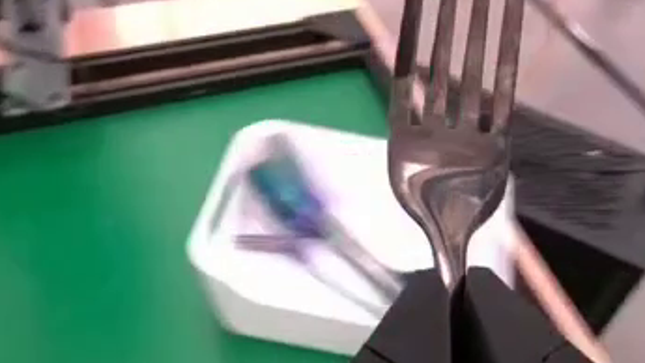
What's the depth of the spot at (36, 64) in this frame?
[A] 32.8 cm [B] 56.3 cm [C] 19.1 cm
[B] 56.3 cm
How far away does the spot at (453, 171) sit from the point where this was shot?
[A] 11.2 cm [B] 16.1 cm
[A] 11.2 cm
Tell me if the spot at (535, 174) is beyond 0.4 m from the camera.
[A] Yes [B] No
[A] Yes
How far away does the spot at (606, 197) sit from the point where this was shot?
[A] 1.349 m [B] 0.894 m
[B] 0.894 m
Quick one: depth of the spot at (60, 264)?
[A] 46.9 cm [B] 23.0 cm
[A] 46.9 cm
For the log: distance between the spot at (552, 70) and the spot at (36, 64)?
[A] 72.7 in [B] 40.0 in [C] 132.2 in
[A] 72.7 in
